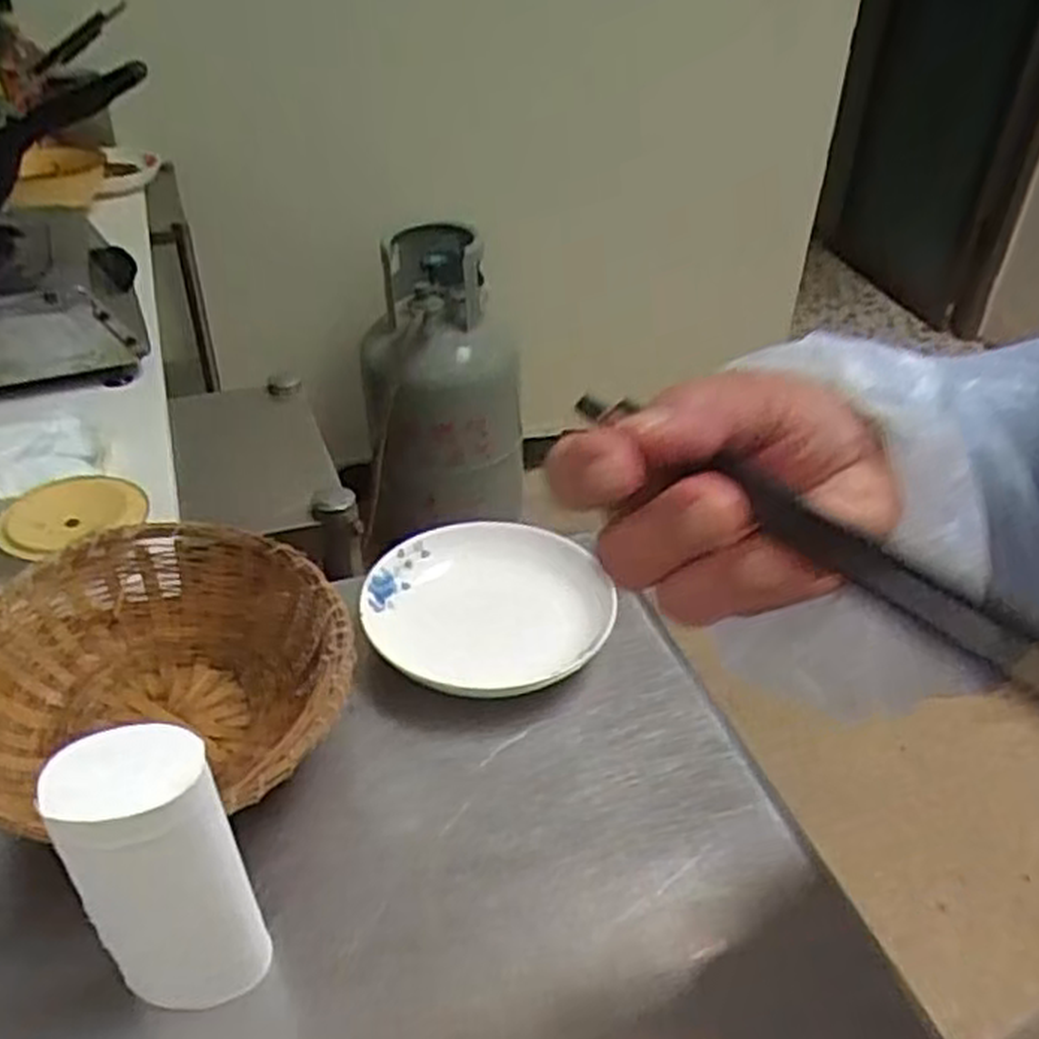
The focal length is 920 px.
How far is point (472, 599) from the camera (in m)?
0.672
